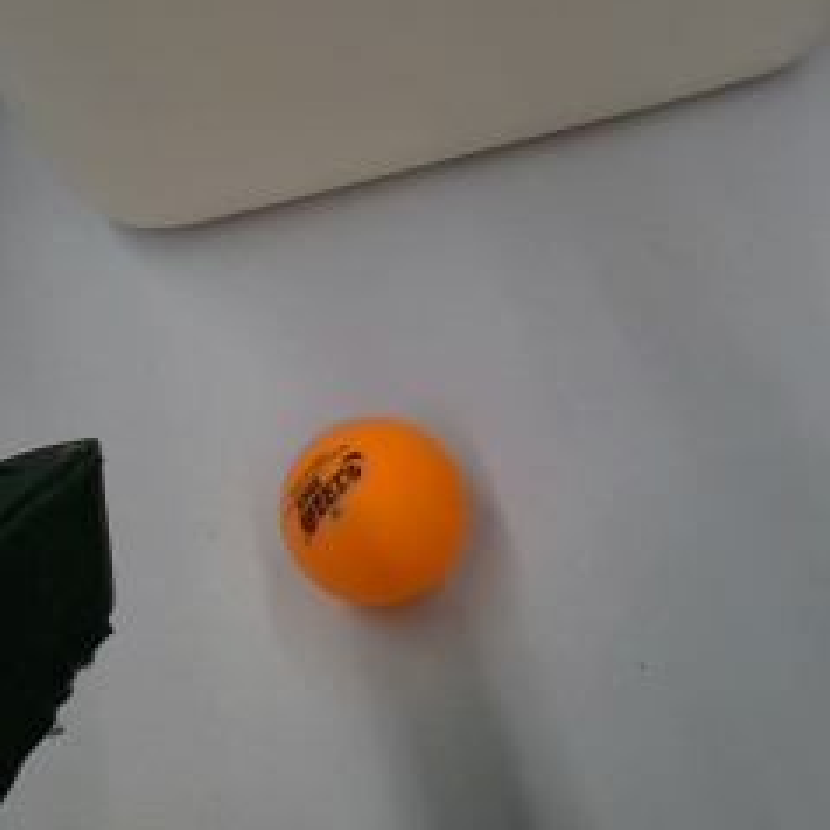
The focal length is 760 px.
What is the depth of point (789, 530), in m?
0.182
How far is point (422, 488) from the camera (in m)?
0.154
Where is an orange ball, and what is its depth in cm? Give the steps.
Location: (372, 488)
Endpoints: (372, 418), (372, 604)
Apparent size = 604 - 418 = 186 px
True size ≈ 3.9 cm
Distance = focal length * true size / apparent size = 760 * 3.9 / 186 = 15.9 cm
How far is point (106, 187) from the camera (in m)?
0.201
